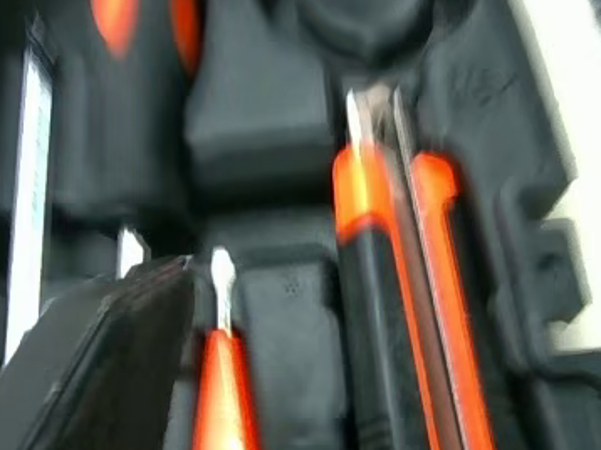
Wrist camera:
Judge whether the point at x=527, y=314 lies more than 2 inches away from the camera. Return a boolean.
true
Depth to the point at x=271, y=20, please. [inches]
7.1 inches
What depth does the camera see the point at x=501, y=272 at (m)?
0.135 meters
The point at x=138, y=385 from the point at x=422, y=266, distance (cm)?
6.7 centimeters
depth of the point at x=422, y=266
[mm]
130 millimeters
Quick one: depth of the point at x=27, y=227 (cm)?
16.1 centimeters
